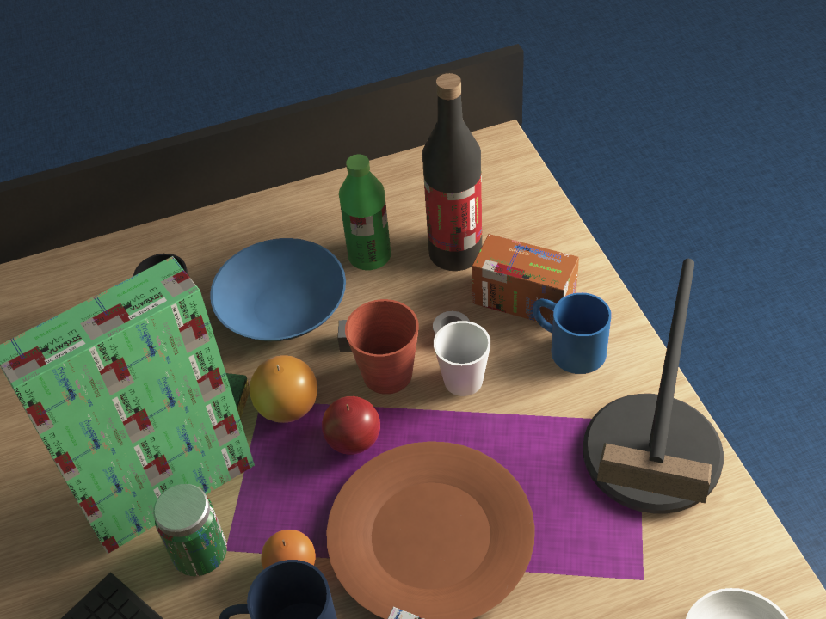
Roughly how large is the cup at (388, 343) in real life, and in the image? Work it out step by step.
Actual span ≈ 11.7 cm
Edge pixels: (371, 300), (405, 386)
Span in pixels = √((405 - 371)² + (386 - 300)²) = 92 px
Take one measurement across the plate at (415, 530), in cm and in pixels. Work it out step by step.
Actual span ≈ 23.8 cm
Edge pixels: (327, 530), (534, 530)
Span in pixels = 534 - 327 = 207 px
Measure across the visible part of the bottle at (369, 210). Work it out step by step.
Actual span ≈ 5.9 cm
Edge pixels: (342, 214), (385, 209)
Span in pixels = √((385 - 342)² + (214 - 209)²) = 43 px
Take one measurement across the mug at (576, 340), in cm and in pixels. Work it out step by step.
Actual span ≈ 10.2 cm
Edge pixels: (568, 295), (582, 373)
Span in pixels = √((582 - 568)² + (373 - 295)²) = 79 px
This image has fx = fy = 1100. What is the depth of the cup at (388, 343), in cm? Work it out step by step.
Depth = focal length × actual span / span in pixels = 1100 × 11.7 / 92 = 139.9 cm
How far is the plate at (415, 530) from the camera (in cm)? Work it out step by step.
Depth = focal length × actual span / span in pixels = 1100 × 23.8 / 207 = 126.5 cm
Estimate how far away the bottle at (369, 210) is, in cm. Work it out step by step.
Depth = focal length × actual span / span in pixels = 1100 × 5.9 / 43 = 150.9 cm
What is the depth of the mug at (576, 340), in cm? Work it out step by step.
Depth = focal length × actual span / span in pixels = 1100 × 10.2 / 79 = 142.0 cm
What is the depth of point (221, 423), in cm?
125.1
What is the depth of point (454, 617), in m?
1.185
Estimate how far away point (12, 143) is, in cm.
318.6
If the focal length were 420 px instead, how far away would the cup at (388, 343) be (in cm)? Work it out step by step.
Depth = focal length × actual span / span in pixels = 420 × 11.7 / 92 = 53.4 cm
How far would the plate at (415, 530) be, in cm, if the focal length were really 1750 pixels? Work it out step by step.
Depth = focal length × actual span / span in pixels = 1750 × 23.8 / 207 = 201.2 cm
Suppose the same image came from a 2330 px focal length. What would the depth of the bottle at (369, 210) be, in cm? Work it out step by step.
Depth = focal length × actual span / span in pixels = 2330 × 5.9 / 43 = 319.7 cm
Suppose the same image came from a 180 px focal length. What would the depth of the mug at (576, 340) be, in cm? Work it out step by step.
Depth = focal length × actual span / span in pixels = 180 × 10.2 / 79 = 23.2 cm
